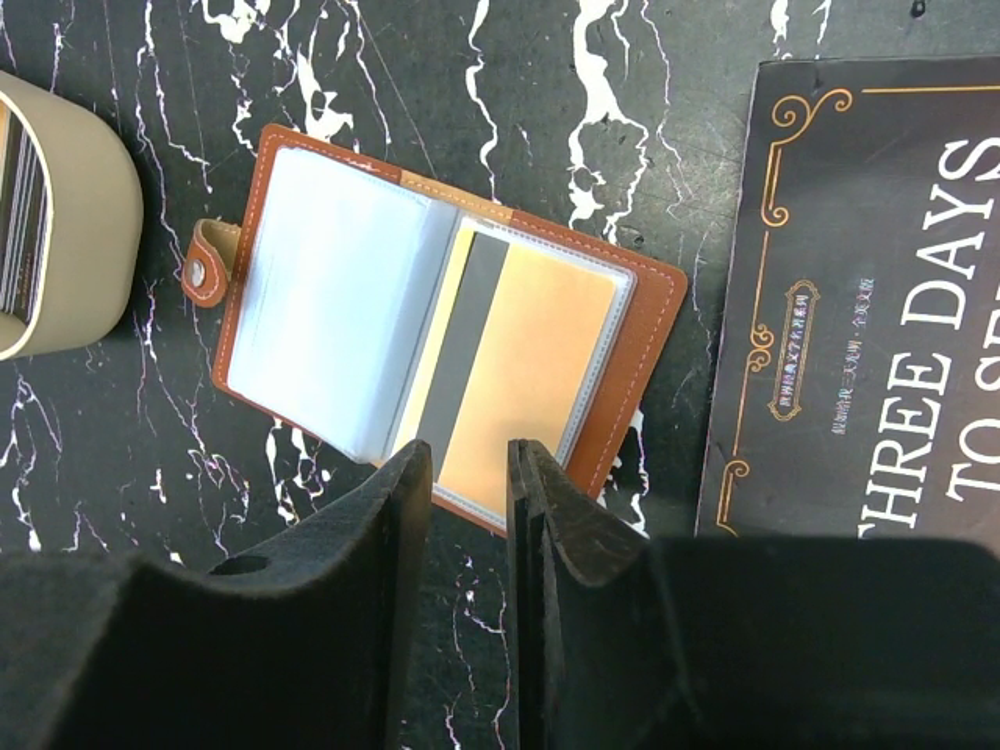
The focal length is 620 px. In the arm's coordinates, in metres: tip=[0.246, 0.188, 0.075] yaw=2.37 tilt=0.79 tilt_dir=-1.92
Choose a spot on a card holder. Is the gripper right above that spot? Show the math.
Card holder: at (349, 258)
Spot straight below the gripper: (531, 409)
Gap right in the image: about -0.064 m
Gap up in the image: about 0.047 m
Image right, in the arm's axes = (cos(yaw), sin(yaw)) = (cos(2.37), sin(2.37)) = (-0.717, 0.697)
Image up, in the arm's axes = (-sin(yaw), cos(yaw)) = (-0.697, -0.717)
Move = gap right * image right + gap up * image up = -0.064 * (-0.717, 0.697) + 0.047 * (-0.697, -0.717) = (0.013, -0.078) m
Target = tip + move = (0.246, 0.188) + (0.013, -0.078) = (0.259, 0.110) m
Length of the move = sqrt(0.013^2 + (-0.078)^2) = 0.079 m
Lined up (within 0.02 m)? 0.079 >= 0.02, so no
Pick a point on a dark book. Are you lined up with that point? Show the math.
Dark book: at (855, 425)
Spot straight below the gripper: (531, 409)
Gap right in the image: about 0.091 m
Gap up in the image: about 0.002 m
Image right, in the arm's axes = (cos(yaw), sin(yaw)) = (cos(2.37), sin(2.37)) = (-0.717, 0.697)
Image up, in the arm's axes = (-sin(yaw), cos(yaw)) = (-0.697, -0.717)
Move = gap right * image right + gap up * image up = 0.091 * (-0.717, 0.697) + 0.002 * (-0.697, -0.717) = (-0.067, 0.062) m
Target = tip + move = (0.246, 0.188) + (-0.067, 0.062) = (0.179, 0.250) m
Length of the move = sqrt((-0.067)^2 + 0.062^2) = 0.091 m
Lined up (within 0.02 m)? 0.091 >= 0.02, so no
